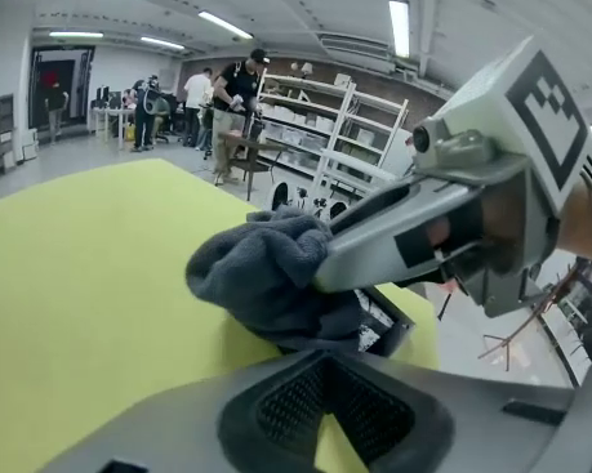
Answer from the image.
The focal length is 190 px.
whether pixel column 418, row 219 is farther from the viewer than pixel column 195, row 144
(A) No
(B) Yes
(A)
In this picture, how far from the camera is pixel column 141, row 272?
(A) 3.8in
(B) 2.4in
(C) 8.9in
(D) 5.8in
(D)
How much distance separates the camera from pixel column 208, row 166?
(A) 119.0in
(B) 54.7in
(A)
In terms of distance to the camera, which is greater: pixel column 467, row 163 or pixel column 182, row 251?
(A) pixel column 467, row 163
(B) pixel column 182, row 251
(B)
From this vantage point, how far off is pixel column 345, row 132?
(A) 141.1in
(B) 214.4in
(A)
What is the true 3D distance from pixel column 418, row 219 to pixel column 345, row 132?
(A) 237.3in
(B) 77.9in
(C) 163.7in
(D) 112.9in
(C)
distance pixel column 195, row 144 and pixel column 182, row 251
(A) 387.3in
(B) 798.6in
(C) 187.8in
(C)
